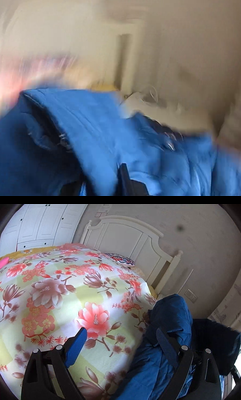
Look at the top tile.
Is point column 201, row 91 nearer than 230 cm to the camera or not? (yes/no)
Yes.
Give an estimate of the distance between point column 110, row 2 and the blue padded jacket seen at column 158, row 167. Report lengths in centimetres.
108.9
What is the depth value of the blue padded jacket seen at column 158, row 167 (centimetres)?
21.6
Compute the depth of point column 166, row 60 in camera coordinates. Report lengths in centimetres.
100.0
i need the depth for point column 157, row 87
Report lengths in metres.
1.064
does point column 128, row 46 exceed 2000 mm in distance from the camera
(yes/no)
No.
